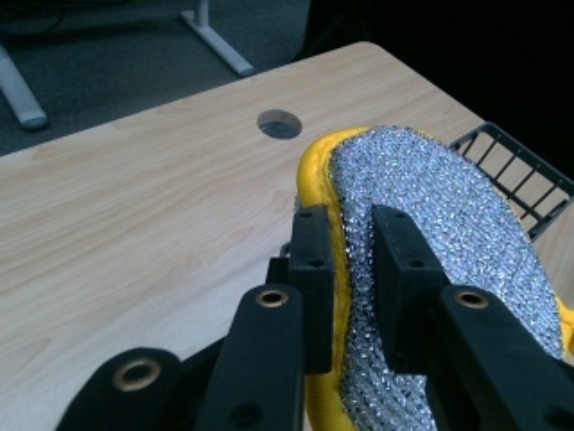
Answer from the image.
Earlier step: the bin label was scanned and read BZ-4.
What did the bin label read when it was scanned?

BZ-4

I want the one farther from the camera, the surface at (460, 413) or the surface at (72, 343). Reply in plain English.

Ranking the surface at (460, 413) and the surface at (72, 343) by depth, the farther comes out as the surface at (72, 343).

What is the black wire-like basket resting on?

It is resting on the light wooden table.

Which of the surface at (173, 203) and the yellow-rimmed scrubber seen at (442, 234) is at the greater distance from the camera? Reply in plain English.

Measured from the camera, the farther of the surface at (173, 203) and the yellow-rimmed scrubber seen at (442, 234) is the surface at (173, 203).

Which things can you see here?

A scrubbing pad, gripper jaws, a table, a black basket, metal legs and carpet

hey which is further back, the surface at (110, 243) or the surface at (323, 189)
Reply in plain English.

Comparing the surface at (323, 189) and the surface at (110, 243), the more distant object is the surface at (110, 243).

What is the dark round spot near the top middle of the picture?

It is a round hole in the tabletop.

